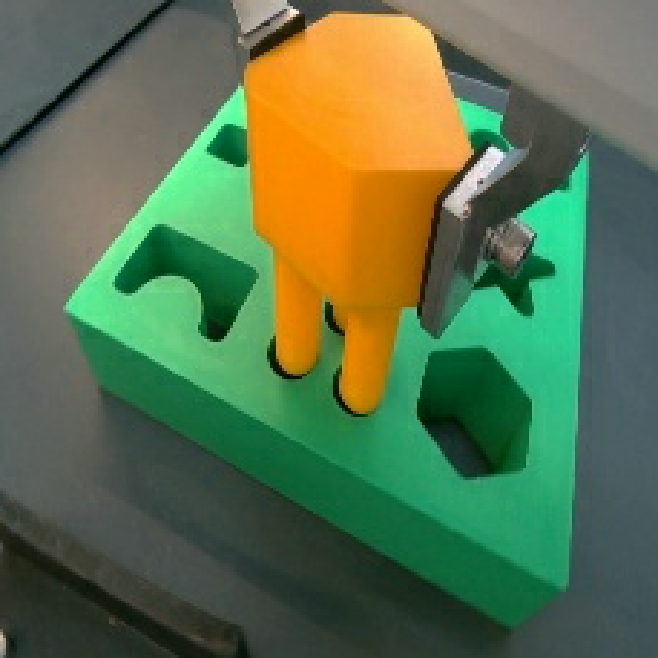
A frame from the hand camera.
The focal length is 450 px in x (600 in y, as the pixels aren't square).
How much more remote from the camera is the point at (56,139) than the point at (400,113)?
Looks like 22.9 cm.
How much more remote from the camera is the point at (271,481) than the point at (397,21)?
Looks like 8.0 cm.
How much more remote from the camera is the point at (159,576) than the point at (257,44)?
Looks like 7.8 cm.
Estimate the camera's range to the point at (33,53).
Around 35.2 cm.
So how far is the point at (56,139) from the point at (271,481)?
Straight line: 27.8 cm.
